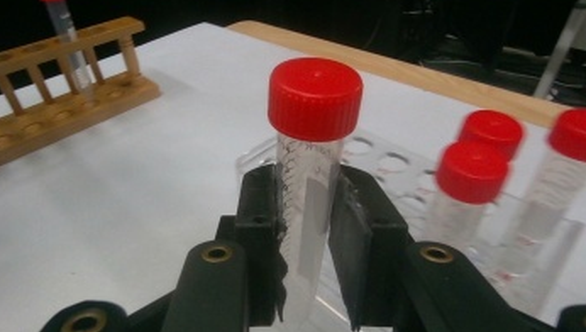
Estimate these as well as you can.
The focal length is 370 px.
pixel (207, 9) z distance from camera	54 in.
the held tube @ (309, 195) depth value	3 in.
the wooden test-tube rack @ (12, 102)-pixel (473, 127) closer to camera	Pixel (473, 127).
